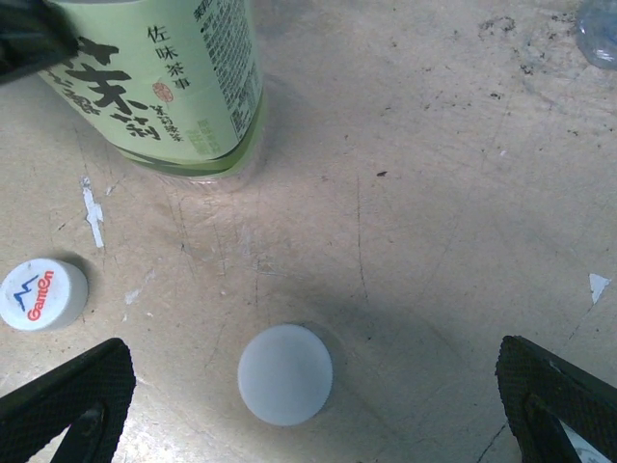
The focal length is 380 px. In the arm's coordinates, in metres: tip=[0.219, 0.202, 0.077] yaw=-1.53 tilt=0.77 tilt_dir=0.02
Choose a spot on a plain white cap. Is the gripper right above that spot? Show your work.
Plain white cap: at (285, 374)
Spot straight below the gripper: (313, 351)
Error right in the image ≈ -0.011 m
Error up in the image ≈ -0.009 m
Image right, in the arm's axes = (cos(yaw), sin(yaw)) = (cos(-1.53), sin(-1.53)) = (0.041, -0.999)
Image up, in the arm's axes = (-sin(yaw), cos(yaw)) = (0.999, 0.041)
Move = error right * image right + error up * image up = -0.011 * (0.041, -0.999) + (-0.009) * (0.999, 0.041) = (-0.009, 0.011) m
Target = tip + move = (0.219, 0.202) + (-0.009, 0.011) = (0.210, 0.213) m
Length of the move = sqrt((-0.009)^2 + 0.011^2) = 0.014 m
Lined up (within 0.02 m)? 0.014 < 0.02, so yes
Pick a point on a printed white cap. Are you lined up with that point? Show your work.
Printed white cap: at (40, 293)
Spot straight below the gripper: (313, 351)
Error right in the image ≈ -0.117 m
Error up in the image ≈ 0.024 m
Image right, in the arm's axes = (cos(yaw), sin(yaw)) = (cos(-1.53), sin(-1.53)) = (0.041, -0.999)
Image up, in the arm's axes = (-sin(yaw), cos(yaw)) = (0.999, 0.041)
Move = error right * image right + error up * image up = -0.117 * (0.041, -0.999) + 0.024 * (0.999, 0.041) = (0.019, 0.118) m
Target = tip + move = (0.219, 0.202) + (0.019, 0.118) = (0.238, 0.320) m
Length of the move = sqrt(0.019^2 + 0.118^2) = 0.120 m
Lined up (within 0.02 m)? 0.120 >= 0.02, so no
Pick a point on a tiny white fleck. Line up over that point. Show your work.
Tiny white fleck: at (598, 286)
Spot straight below the gripper: (313, 351)
Error right in the image ≈ 0.134 m
Error up in the image ≈ 0.028 m
Image right, in the arm's axes = (cos(yaw), sin(yaw)) = (cos(-1.53), sin(-1.53)) = (0.041, -0.999)
Image up, in the arm's axes = (-sin(yaw), cos(yaw)) = (0.999, 0.041)
Move = error right * image right + error up * image up = 0.134 * (0.041, -0.999) + 0.028 * (0.999, 0.041) = (0.033, -0.133) m
Target = tip + move = (0.219, 0.202) + (0.033, -0.133) = (0.252, 0.069) m
Length of the move = sqrt(0.033^2 + (-0.133)^2) = 0.137 m
Lined up to begin with (within 0.02 m)? 0.137 >= 0.02, so no
